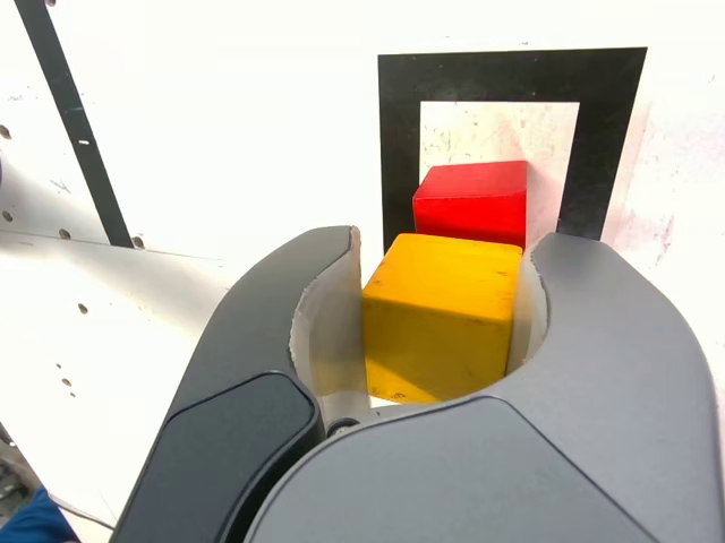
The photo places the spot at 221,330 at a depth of 3.3 inches.
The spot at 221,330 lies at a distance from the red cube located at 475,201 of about 4.1 inches.
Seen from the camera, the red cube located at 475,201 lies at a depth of 6.2 inches.
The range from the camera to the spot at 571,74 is 6.4 inches.
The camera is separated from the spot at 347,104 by 7.7 inches.
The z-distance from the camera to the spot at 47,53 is 9.2 inches.
